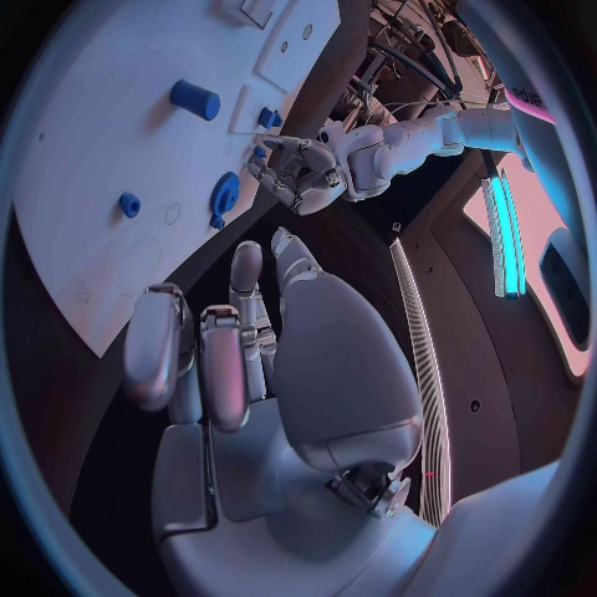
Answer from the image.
Order pixel x=159, y=222 and pixel x=249, y=156 by distance to the camera: which is closest? Reply in plain English. Answer: From the camera's viewpoint, the closer of pixel x=159, y=222 and pixel x=249, y=156 is pixel x=159, y=222.
How far into the scene is pixel x=168, y=142, counting from the camera? Reply in plain English. Answer: The estimated depth of pixel x=168, y=142 from the camera is 9.8 cm.
What's the 3D distance pixel x=234, y=153 to pixel x=383, y=276? Reply in plain English. Answer: Taking depth into account, pixel x=234, y=153 and pixel x=383, y=276 are 213.8 cm apart.
What's the depth to pixel x=246, y=146? Reply in plain English. Answer: The z-distance from the camera to pixel x=246, y=146 is 21.8 cm.
Compared to pixel x=234, y=153, how much farther from the lens is pixel x=282, y=115? Reply in plain English. Answer: Seen from the camera, pixel x=282, y=115 lies further off than pixel x=234, y=153 by about 3.7 cm.
what is distance of pixel x=383, y=276 to the camera
Reply in plain English. Answer: Along the camera's viewing axis, pixel x=383, y=276 is 195.0 cm out.
Find the real distance, not the image one, between pixel x=246, y=146 and pixel x=168, y=142. Reply in plain English. Answer: The distance from pixel x=246, y=146 to pixel x=168, y=142 is 15.1 cm.
